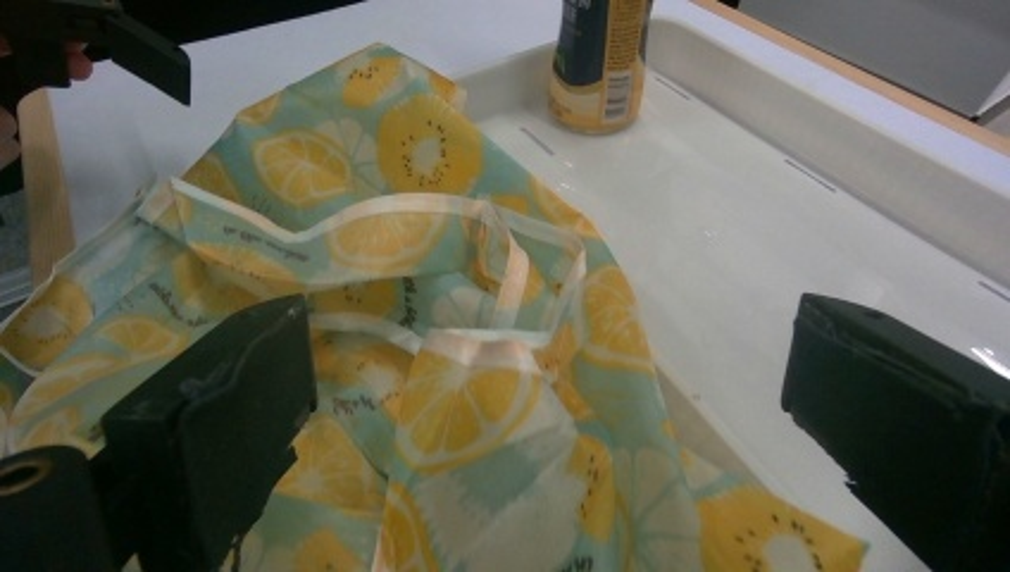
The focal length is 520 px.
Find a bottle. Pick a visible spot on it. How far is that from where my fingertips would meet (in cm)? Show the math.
Where the fingertips would meet: pixel (545, 315), depth ≈ 11.2 cm
Bottle: pixel (601, 60), depth ≈ 29.5 cm
Ahead = object depth − fingertip depth = 29.5 − 11.2 = 18.3 cm
Right of the fingertips ≈ 4.7 cm
Down from the fingertips ≈ -13.5 cm
Total distance = √(ahead² + right² + down²) = √(18.3² + 4.7² + (-13.5)²) = 23.2 cm
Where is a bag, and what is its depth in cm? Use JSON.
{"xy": [394, 332], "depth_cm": 21.5}
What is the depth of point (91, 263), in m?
0.252
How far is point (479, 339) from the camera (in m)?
0.139
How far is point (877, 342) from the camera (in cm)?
7.2
